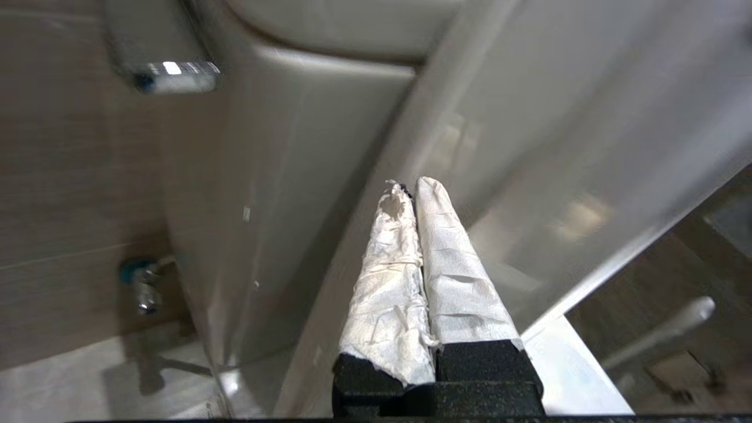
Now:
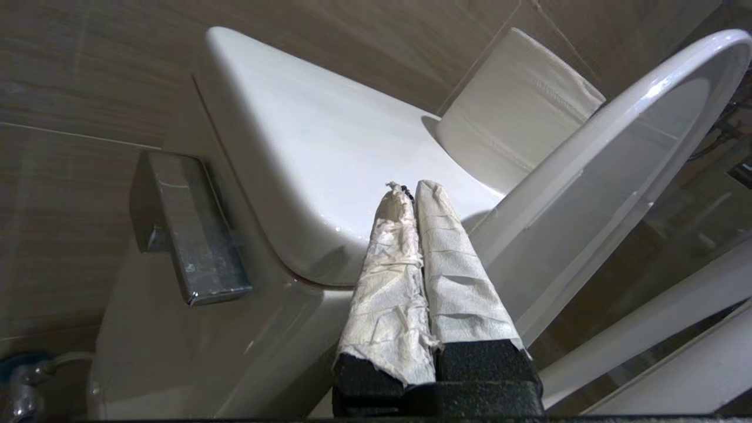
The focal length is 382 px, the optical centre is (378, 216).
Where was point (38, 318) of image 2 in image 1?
[133, 226]
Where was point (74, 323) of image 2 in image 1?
[165, 229]
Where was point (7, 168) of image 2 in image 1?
[39, 68]
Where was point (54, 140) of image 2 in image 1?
[66, 27]
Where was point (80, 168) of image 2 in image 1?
[106, 60]
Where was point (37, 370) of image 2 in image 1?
[148, 271]
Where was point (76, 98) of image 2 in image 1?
out of view
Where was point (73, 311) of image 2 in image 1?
[159, 218]
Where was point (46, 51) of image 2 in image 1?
out of view
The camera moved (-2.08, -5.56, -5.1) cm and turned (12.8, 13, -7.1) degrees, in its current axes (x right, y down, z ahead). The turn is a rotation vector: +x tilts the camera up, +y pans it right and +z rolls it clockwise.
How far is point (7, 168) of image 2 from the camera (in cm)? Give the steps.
In image 1: (39, 68)
Lens distortion: small
With the camera's turn undone = (39, 68) rotated by (-12.8, -13, 7.1) degrees = (-94, 82)
Parallax in x = -94 - 7 = -101 px
Pixels from centre = -94 - 378 = -472 px
Depth = (focal length * move right - pixels from centre * move ahead) / parallax = (382 * (-2.08) - (-472) * (-5.1)) / (-101) = (-794.56 - 2407.2) / (-101) = -3201.76 / (-101) = 31.7 cm
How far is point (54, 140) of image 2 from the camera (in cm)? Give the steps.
In image 1: (66, 27)
Lens distortion: small
With the camera's turn undone = (66, 27) rotated by (-12.8, -13, 7.1) degrees = (-40, 48)
Parallax in x = -40 - 54 = -94 px
Pixels from centre = -40 - 378 = -418 px
Depth = (focal length * move right - pixels from centre * move ahead) / parallax = (382 * (-2.08) - (-418) * (-5.1)) / (-94) = (-794.56 - 2131.8) / (-94) = -2926.36 / (-94) = 31.1 cm
